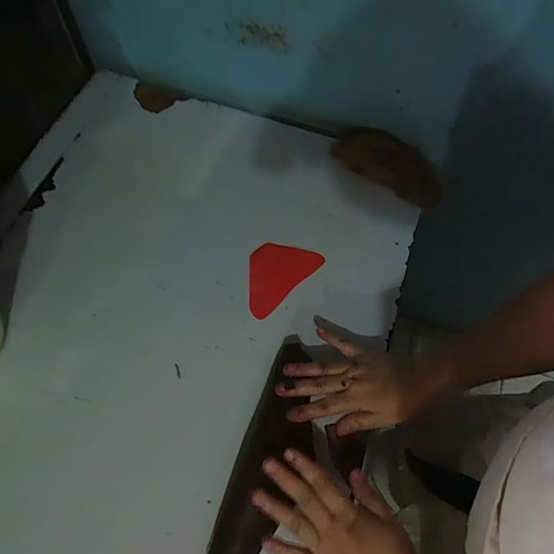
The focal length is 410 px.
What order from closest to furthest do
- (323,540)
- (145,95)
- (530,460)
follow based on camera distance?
1. (530,460)
2. (323,540)
3. (145,95)

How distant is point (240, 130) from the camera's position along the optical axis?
2.377ft

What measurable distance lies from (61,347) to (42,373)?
0.040m

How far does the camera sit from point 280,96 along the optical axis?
0.752 metres

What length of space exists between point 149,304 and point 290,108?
0.450 m

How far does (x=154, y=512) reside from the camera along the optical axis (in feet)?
1.623

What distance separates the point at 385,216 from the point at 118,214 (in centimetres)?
44.9

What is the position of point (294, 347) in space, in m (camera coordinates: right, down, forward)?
(0.024, 0.096, 0.552)

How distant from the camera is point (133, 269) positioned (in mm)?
637

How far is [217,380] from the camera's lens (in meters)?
0.566

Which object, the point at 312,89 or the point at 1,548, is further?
the point at 312,89

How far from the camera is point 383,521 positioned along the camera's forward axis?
0.407 m

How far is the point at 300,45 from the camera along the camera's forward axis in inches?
24.77

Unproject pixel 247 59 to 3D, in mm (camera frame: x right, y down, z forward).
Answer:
(-50, -367, 691)

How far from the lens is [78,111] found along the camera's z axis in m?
0.707

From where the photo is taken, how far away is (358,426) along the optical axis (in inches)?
19.32

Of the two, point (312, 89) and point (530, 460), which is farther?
point (312, 89)

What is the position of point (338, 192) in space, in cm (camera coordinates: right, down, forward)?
(10.6, -14.5, 69.8)

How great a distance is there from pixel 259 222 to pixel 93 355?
32.4 cm

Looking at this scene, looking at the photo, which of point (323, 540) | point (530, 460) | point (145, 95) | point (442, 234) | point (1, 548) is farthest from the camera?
point (442, 234)

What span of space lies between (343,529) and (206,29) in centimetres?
71.6

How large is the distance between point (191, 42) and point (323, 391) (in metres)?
0.603

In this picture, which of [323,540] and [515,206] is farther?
[515,206]
